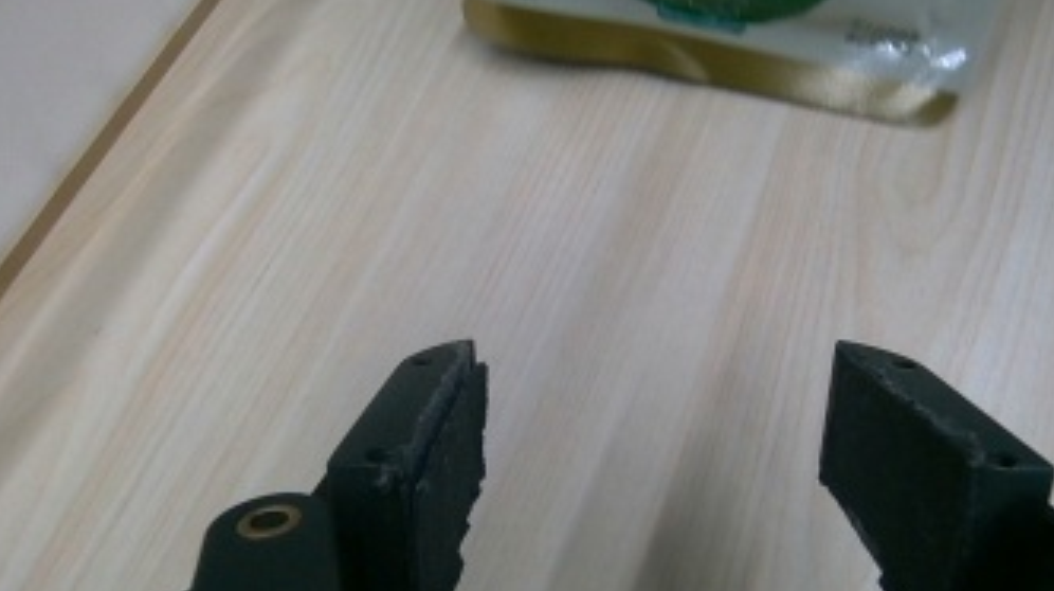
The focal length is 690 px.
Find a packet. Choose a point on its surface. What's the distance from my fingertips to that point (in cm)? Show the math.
Where the fingertips would meet: pixel (652, 395), depth ≈ 11.4 cm
Packet: pixel (858, 39), depth ≈ 16.8 cm
Forward = object depth - fingertip depth = 16.8 - 11.4 = 5.4 cm
Right of the fingertips ≈ 5.5 cm
Down from the fingertips ≈ -8.4 cm
Straight-line distance = √(forward² + right² + down²) = √(5.4² + 5.5² + (-8.4)²) = 11.4 cm
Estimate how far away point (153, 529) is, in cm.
14.2
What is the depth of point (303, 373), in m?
0.154
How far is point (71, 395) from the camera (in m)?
0.155
